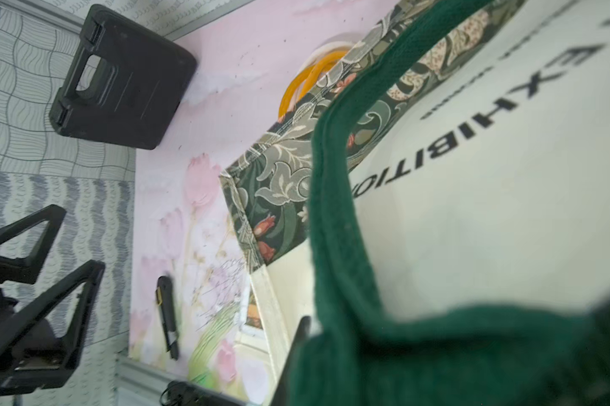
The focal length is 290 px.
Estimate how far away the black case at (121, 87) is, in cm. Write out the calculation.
Actual size ≈ 23.0 cm
Edges: (97, 141), (147, 29)
Size in the image = sqrt((147 - 97)^2 + (141 - 29)^2) = 123 px
Distance = focal length * actual size / size in the image = 290 * 23.0 / 123 = 54.2 cm
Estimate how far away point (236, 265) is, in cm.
53.3
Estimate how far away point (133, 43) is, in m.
0.516
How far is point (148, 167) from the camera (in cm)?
70.0
